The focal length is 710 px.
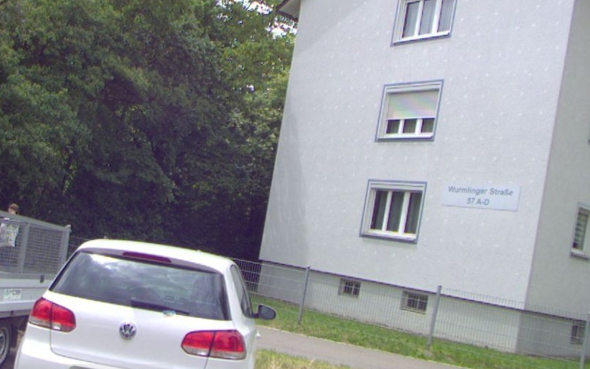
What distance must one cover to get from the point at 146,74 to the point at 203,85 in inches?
170

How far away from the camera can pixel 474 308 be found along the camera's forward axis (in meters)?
17.7

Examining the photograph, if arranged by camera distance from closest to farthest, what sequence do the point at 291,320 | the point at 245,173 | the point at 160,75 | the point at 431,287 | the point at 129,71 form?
the point at 291,320 → the point at 431,287 → the point at 129,71 → the point at 160,75 → the point at 245,173

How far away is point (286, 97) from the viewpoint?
26550mm

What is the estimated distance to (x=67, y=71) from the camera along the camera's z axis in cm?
1962

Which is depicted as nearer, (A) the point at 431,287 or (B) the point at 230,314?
(B) the point at 230,314

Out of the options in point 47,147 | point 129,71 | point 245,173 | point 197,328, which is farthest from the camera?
point 245,173

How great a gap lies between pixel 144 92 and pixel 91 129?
73.6 inches

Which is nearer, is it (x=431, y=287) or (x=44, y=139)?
(x=44, y=139)

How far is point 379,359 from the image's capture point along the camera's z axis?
481 inches

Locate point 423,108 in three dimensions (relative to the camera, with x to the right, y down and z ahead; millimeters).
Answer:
(3321, -1939, 20033)

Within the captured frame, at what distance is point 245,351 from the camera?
16.0ft

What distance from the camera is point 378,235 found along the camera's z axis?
20.3 m

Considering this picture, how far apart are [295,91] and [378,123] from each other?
12.5ft

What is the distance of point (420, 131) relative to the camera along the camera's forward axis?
2000 centimetres

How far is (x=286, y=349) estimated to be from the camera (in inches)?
451

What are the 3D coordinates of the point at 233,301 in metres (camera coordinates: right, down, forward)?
(-0.44, 0.80, 5.02)

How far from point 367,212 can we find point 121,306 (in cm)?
1618

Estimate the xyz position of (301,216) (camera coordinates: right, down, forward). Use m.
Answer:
(0.16, 0.95, 22.30)

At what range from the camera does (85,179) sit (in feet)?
67.8

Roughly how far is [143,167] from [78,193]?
6.96 ft

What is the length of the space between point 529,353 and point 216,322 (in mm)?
14004
